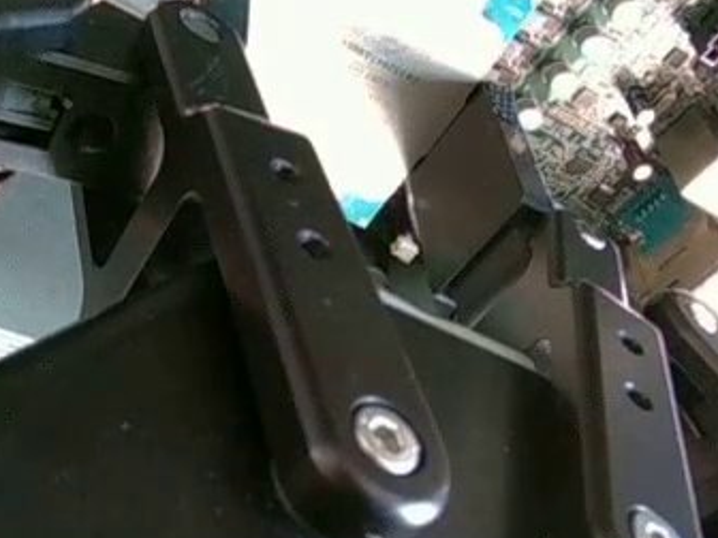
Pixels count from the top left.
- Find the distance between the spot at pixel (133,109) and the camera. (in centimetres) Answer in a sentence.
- Along the camera's viewing axis, the spot at pixel (133,109) is 11.8 cm out.
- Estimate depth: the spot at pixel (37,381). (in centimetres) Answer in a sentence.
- From the lens, the spot at pixel (37,381) is about 6.9 cm away.
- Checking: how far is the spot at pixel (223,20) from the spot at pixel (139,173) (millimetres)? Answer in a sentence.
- From the spot at pixel (223,20) to the spot at pixel (139,173) it is 26 mm.
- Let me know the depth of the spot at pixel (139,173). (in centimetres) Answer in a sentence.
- The estimated depth of the spot at pixel (139,173) from the camera is 12.4 cm.
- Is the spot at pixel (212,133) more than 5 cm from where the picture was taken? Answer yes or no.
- Yes
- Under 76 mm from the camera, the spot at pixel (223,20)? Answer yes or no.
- No
